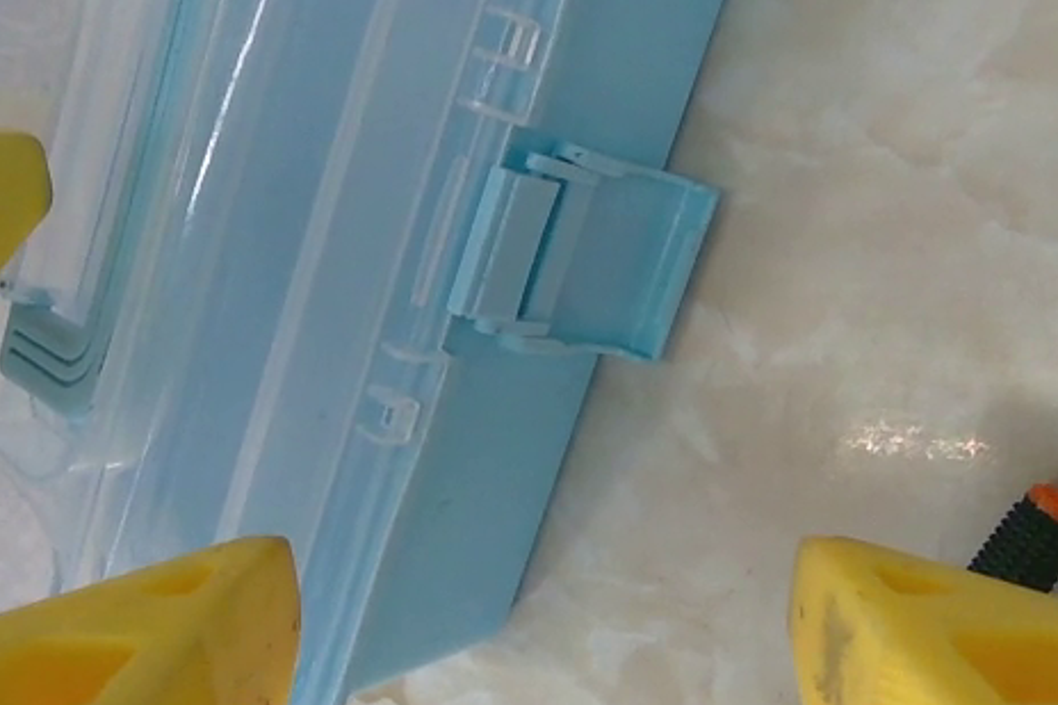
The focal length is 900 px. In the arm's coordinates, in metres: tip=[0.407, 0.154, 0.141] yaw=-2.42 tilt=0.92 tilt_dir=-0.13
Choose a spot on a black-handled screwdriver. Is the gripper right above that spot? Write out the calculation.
Black-handled screwdriver: at (1052, 500)
Where the gripper would land: (938, 491)
Error right in the picture ≈ 0.023 m
Error up in the picture ≈ 0.000 m
Picture right, in the arm's axes = (cos(yaw), sin(yaw)) = (cos(-2.42), sin(-2.42)) = (-0.751, -0.661)
Picture up, in the arm's axes = (-sin(yaw), cos(yaw)) = (0.661, -0.751)
Move = error right · picture right + error up · picture up = 0.023 · (-0.751, -0.661) + 0.000 · (0.661, -0.751) = (-0.017, -0.015) m
Goal = tip + move = (0.407, 0.154) + (-0.017, -0.015) = (0.390, 0.139) m
Length of the move = √((-0.017)² + (-0.015)²) = 0.023 m
Lined up (within 0.02 m)? 0.023 ≥ 0.02, so no
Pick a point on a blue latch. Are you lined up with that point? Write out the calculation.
Blue latch: at (573, 256)
Where the gripper would land: (938, 491)
Error right in the picture ≈ -0.059 m
Error up in the picture ≈ 0.052 m
Picture right, in the arm's axes = (cos(yaw), sin(yaw)) = (cos(-2.42), sin(-2.42)) = (-0.751, -0.661)
Picture up, in the arm's axes = (-sin(yaw), cos(yaw)) = (0.661, -0.751)
Move = error right · picture right + error up · picture up = -0.059 · (-0.751, -0.661) + 0.052 · (0.661, -0.751) = (0.079, 0.000) m
Goal = tip + move = (0.407, 0.154) + (0.079, 0.000) = (0.486, 0.154) m
Length of the move = √(0.079² + 0.000²) = 0.079 m
Lined up (within 0.02 m)? 0.079 ≥ 0.02, so no
